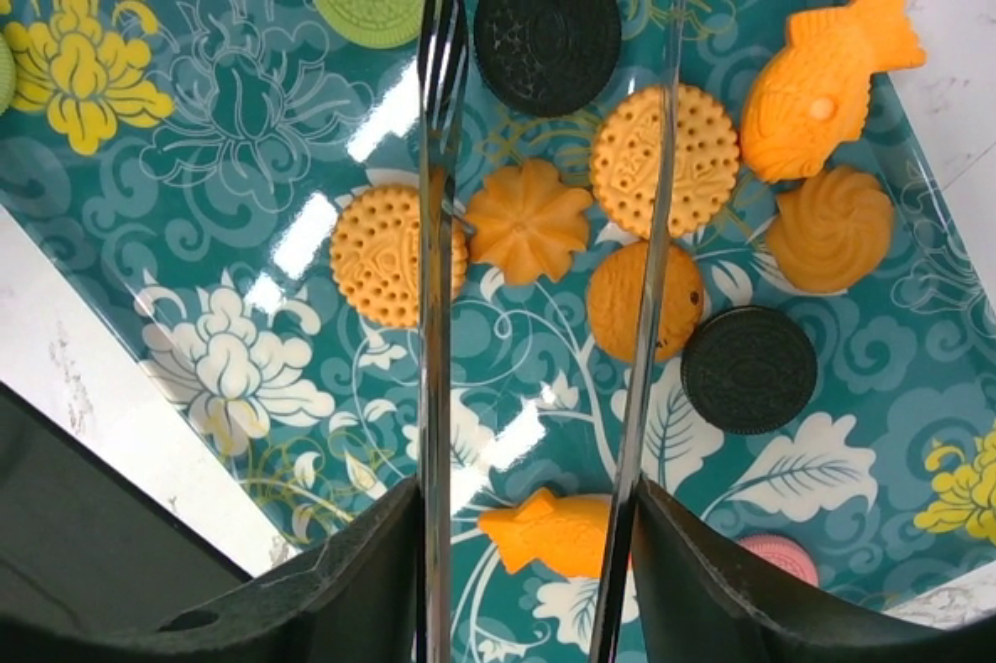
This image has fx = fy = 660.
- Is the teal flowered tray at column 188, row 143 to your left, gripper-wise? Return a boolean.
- true
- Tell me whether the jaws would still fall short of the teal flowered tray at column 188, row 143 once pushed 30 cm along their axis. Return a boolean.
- false
